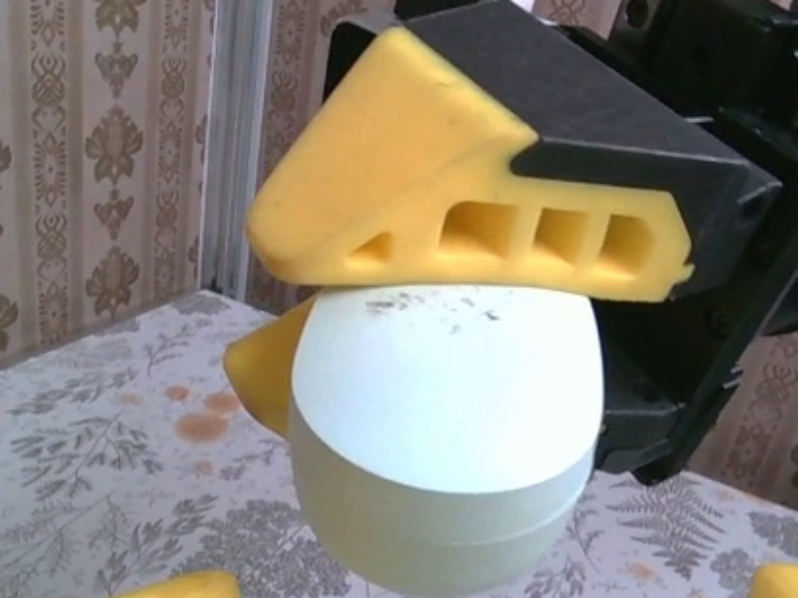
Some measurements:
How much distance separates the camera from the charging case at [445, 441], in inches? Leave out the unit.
3.4
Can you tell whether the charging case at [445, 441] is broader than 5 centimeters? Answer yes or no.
No
